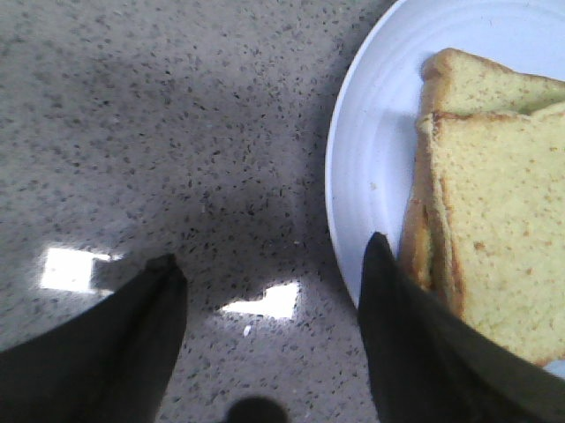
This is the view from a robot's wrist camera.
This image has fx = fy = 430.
Quick one: point (x=491, y=193) or point (x=276, y=222), which is farther out from the camera? Reply in plain English. -> That's point (x=276, y=222).
Tell me the distance from the camera to point (x=297, y=374). Reply in plain English. -> I'd estimate 8 in.
Would point (x=363, y=104) be more than 5 in from the camera in this shot? -> yes
Which is at a greater distance from the camera, point (x=439, y=367) or point (x=78, y=246)? Reply in plain English. -> That would be point (x=78, y=246).
In this picture, how far from the camera is point (x=410, y=131)? Reply in plain English. -> The depth is 9 in.
